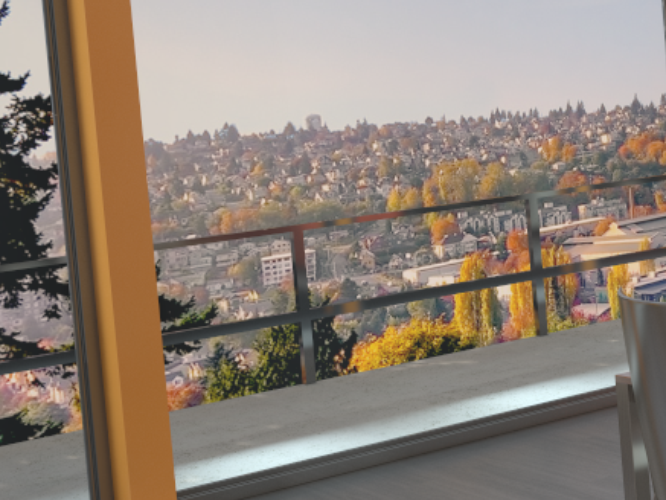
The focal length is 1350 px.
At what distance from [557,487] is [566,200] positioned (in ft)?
5.08

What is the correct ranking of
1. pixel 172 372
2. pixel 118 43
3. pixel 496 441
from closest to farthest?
pixel 118 43 < pixel 172 372 < pixel 496 441

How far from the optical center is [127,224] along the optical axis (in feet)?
15.9

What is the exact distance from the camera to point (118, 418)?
4907 millimetres

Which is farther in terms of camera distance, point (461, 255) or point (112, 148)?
point (461, 255)

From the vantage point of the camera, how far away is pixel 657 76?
6.44 m

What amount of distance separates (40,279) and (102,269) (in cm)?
23

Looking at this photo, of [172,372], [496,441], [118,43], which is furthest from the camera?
[496,441]

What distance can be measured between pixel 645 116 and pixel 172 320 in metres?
2.60

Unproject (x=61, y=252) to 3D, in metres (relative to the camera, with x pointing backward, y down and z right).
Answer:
(-4.92, 0.01, -0.99)

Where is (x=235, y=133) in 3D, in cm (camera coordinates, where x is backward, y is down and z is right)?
(-527, -46, -38)

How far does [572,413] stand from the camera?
6183 mm

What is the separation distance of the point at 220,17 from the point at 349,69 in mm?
621

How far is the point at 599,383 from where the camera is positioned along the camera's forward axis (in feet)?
20.7

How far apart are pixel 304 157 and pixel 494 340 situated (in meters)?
1.25

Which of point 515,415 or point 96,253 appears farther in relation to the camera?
point 515,415

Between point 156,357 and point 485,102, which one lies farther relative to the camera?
point 485,102

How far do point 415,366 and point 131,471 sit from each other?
4.62 feet

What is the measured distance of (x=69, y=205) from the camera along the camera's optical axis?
194 inches

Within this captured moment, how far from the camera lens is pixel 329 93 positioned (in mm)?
5486

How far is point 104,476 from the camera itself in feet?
16.4

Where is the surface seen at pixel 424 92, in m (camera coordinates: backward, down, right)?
(-5.73, -0.67, 0.39)

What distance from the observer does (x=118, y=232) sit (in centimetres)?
482
